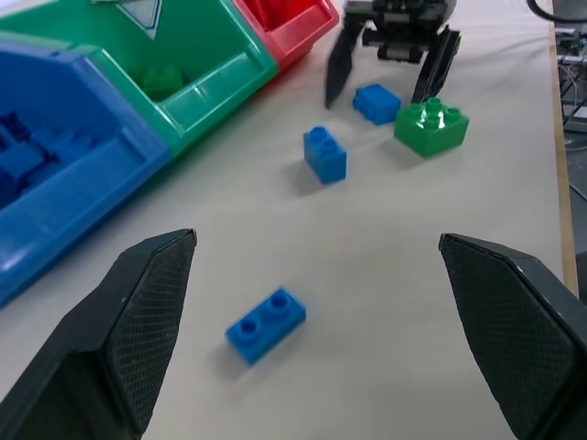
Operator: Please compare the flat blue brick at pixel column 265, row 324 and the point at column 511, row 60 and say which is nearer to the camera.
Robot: In the comparison between the flat blue brick at pixel column 265, row 324 and the point at column 511, row 60, the closer to the camera is the flat blue brick at pixel column 265, row 324.
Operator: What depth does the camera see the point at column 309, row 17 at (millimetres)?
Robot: Looking through the camera, the point at column 309, row 17 is about 327 millimetres away.
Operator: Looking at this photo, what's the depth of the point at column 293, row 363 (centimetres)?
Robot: The point at column 293, row 363 has a depth from the camera of 14.2 centimetres.
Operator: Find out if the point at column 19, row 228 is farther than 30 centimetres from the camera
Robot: no
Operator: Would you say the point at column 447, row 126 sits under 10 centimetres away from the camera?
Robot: no
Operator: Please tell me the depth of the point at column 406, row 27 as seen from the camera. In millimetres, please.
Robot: From the viewpoint of this photo, the point at column 406, row 27 is 280 millimetres away.
